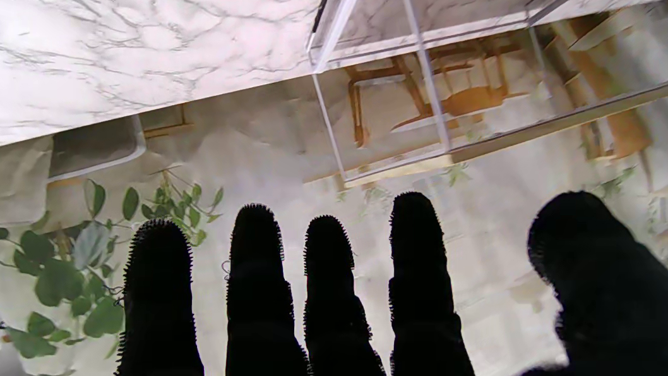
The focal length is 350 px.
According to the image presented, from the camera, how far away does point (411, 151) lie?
30.40 inches

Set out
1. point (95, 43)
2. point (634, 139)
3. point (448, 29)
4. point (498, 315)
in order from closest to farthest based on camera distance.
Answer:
point (95, 43) → point (448, 29) → point (498, 315) → point (634, 139)

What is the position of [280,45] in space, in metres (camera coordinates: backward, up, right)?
(-0.410, 0.169, -0.063)

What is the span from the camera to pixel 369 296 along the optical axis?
27.76 inches

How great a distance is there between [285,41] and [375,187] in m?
0.408

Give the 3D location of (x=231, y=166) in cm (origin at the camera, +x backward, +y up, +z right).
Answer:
(-69.4, 4.3, -20.3)

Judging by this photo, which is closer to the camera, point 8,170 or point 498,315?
point 8,170

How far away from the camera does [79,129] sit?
0.659 m

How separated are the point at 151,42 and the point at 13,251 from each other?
1.756 feet

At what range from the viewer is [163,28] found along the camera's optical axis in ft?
1.006

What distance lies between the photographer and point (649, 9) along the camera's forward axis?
1086 millimetres

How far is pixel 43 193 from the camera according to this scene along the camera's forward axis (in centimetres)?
62.9

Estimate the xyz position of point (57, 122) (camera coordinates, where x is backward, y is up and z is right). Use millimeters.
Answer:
(-443, 82, -348)

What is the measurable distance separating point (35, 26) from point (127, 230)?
1.533ft

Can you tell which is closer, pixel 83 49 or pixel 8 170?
pixel 83 49

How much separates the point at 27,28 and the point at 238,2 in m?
0.154

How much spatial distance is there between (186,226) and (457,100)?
0.664 m

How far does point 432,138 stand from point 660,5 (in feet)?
3.365

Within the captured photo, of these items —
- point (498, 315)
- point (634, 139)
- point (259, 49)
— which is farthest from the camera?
point (634, 139)

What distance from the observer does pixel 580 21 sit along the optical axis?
1072 mm

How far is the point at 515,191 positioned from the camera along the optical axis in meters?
0.829

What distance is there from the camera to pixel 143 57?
34.8 centimetres

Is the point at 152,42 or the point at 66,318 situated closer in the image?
the point at 152,42
